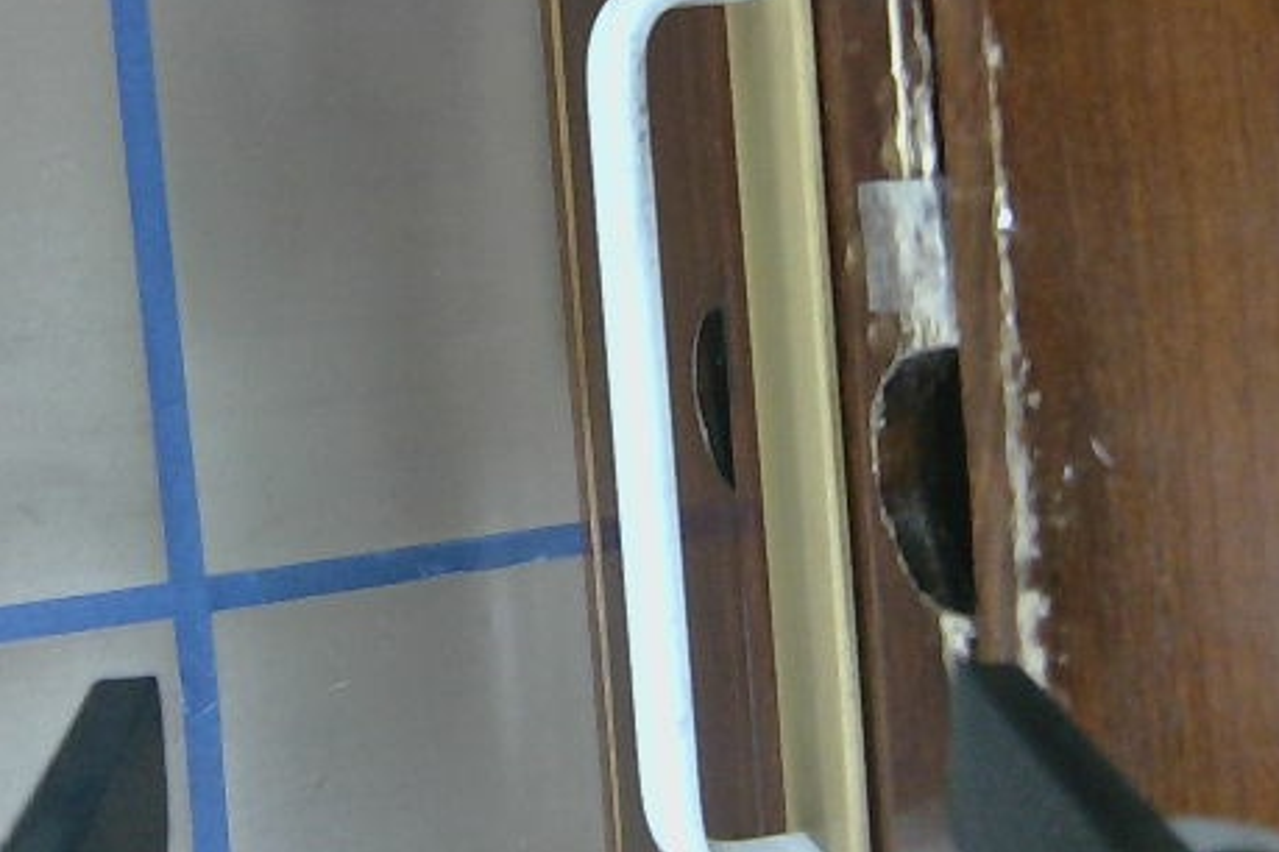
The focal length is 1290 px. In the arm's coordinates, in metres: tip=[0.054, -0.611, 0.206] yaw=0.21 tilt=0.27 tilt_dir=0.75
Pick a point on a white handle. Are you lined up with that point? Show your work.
White handle: at (667, 761)
Where the gripper would land: (327, 458)
Offset right in the picture ≈ 0.039 m
Offset up in the picture ≈ -0.033 m
Picture right, in the arm's axes = (cos(yaw), sin(yaw)) = (cos(0.21), sin(0.21)) = (0.978, 0.208)
Picture up, in the arm's axes = (-sin(yaw), cos(yaw)) = (-0.208, 0.978)
Move = offset right * picture right + offset up * picture up = 0.039 * (0.978, 0.208) + (-0.033) * (-0.208, 0.978) = (0.045, -0.024) m
Goal = tip + move = (0.054, -0.611) + (0.045, -0.024) = (0.099, -0.635) m
Length of the move = sqrt(0.045^2 + (-0.024)^2) = 0.051 m
Lined up (within 0.02 m)? 0.051 >= 0.02, so no
